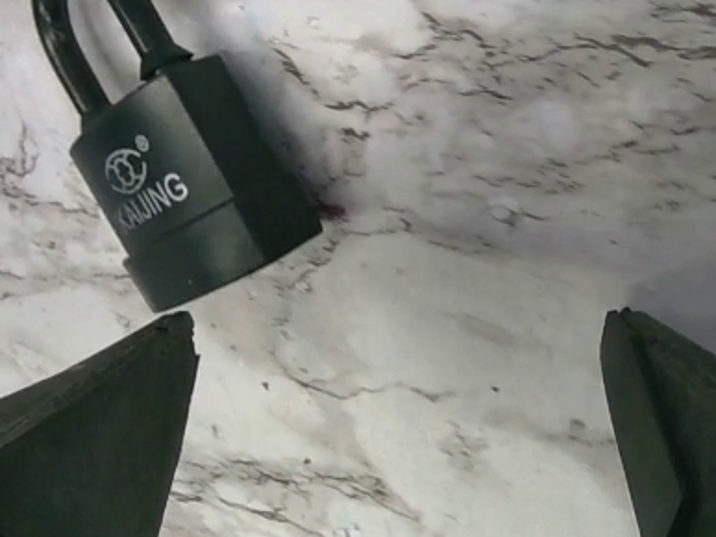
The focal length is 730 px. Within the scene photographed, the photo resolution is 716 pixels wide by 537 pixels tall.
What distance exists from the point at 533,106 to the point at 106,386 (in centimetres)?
9.0

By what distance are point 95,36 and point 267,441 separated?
133 mm

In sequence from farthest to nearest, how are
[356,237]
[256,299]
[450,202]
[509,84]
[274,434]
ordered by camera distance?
1. [274,434]
2. [256,299]
3. [356,237]
4. [450,202]
5. [509,84]

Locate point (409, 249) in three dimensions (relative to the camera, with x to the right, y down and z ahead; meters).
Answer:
(0.013, -0.005, 0.172)

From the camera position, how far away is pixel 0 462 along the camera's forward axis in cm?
8.8

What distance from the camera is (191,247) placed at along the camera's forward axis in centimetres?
16.8

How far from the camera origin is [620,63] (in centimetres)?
12.5

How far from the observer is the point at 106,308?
0.257 metres

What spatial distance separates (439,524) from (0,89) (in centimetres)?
18.7

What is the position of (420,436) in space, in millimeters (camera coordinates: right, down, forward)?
(18, 46, 202)

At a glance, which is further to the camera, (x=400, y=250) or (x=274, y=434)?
(x=274, y=434)

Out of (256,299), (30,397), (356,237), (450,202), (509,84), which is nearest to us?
(30,397)

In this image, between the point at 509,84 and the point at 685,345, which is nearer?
the point at 685,345

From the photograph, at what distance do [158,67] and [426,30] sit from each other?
0.060m

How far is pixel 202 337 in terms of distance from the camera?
0.235 meters

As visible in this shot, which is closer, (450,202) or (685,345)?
(685,345)

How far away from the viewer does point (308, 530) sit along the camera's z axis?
0.845 ft

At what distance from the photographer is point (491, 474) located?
0.638 ft

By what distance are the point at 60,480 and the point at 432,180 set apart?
9.3 cm

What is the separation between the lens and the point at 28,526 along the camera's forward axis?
0.093 m

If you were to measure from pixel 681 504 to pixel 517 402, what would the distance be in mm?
72

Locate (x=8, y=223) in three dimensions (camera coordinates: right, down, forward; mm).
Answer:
(-121, -16, 265)

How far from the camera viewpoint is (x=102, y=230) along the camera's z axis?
0.236 m
